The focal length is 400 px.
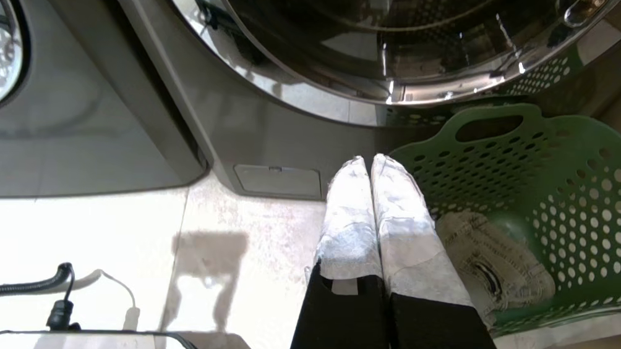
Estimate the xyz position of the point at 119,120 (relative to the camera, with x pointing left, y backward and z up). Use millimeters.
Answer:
(312, -687, 90)

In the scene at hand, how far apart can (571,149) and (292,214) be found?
535 millimetres

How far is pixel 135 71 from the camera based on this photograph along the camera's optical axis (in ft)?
2.01

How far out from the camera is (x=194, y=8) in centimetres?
45.0

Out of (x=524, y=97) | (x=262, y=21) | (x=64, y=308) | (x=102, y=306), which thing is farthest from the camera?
(x=102, y=306)

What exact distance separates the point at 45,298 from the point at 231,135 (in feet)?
1.68

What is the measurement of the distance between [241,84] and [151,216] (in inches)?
18.29

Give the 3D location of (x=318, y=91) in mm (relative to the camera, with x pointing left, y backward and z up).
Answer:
(-12, -542, 111)

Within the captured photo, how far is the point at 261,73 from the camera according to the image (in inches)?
20.64

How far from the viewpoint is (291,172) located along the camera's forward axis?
767 millimetres

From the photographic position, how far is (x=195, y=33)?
48.6 centimetres

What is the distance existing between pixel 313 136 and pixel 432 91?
0.21m

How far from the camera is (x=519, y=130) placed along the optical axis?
0.58m

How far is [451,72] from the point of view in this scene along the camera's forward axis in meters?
0.50

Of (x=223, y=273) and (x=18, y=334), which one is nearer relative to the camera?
(x=18, y=334)

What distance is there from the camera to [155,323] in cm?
77.9

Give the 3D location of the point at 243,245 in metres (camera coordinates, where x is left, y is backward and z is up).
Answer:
(0.137, -0.843, -0.147)

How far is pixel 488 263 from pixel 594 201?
0.650ft

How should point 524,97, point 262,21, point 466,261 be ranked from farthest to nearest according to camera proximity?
1. point 466,261
2. point 524,97
3. point 262,21

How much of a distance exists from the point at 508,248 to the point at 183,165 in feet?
2.15

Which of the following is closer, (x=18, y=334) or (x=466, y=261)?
(x=18, y=334)

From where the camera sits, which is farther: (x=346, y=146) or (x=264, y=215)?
(x=264, y=215)

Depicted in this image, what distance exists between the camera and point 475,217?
771mm
